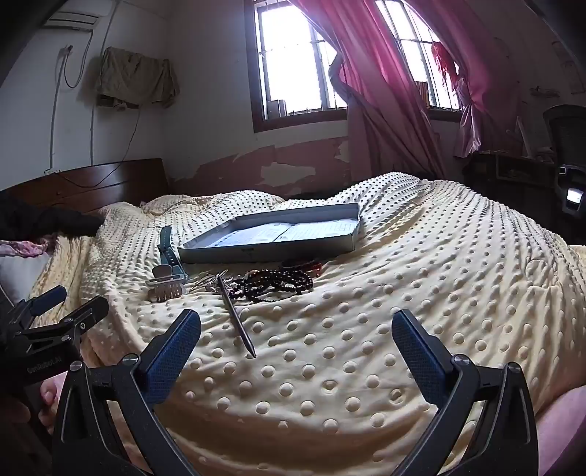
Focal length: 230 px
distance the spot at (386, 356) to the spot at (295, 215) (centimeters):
45.3
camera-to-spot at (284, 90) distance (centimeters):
135.2
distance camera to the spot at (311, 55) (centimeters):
120.9
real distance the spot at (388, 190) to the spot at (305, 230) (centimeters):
28.1
